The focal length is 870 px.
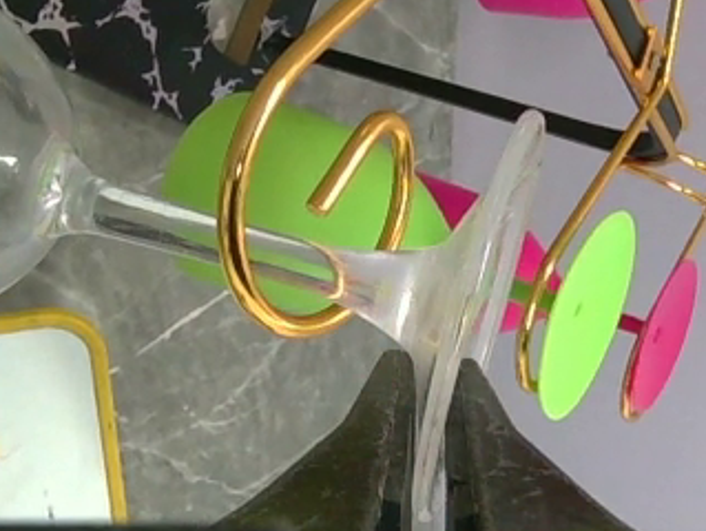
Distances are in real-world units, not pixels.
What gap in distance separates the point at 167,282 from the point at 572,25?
370 mm

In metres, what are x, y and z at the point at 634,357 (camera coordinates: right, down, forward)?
(0.128, 0.042, 0.384)

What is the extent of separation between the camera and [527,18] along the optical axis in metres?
0.69

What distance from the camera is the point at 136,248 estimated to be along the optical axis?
52.7 cm

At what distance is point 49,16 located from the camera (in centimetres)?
40.7

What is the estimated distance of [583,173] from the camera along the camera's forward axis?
729mm

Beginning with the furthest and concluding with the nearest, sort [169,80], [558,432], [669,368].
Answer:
[558,432]
[169,80]
[669,368]

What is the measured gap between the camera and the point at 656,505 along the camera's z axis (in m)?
0.84

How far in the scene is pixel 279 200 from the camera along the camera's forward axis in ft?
1.04

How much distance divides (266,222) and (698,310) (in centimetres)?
51.8

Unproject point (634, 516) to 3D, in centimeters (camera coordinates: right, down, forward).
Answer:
(29.1, 26.1, 87.1)

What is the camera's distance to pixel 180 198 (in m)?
0.34

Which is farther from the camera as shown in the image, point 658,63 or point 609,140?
point 609,140

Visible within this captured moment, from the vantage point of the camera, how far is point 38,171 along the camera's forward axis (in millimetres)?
179

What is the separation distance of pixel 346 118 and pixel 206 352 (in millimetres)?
200

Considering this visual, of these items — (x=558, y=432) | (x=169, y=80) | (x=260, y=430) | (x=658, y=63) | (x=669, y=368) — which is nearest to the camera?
(x=658, y=63)

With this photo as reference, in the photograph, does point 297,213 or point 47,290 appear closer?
point 297,213

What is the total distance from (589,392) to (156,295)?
46.5cm

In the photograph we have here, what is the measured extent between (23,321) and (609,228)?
207 millimetres

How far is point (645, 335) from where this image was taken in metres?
0.38

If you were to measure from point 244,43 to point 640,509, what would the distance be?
62.8 centimetres

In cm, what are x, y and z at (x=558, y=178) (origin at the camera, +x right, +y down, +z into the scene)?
(18.1, -7.7, 74.6)

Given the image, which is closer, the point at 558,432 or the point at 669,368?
the point at 669,368
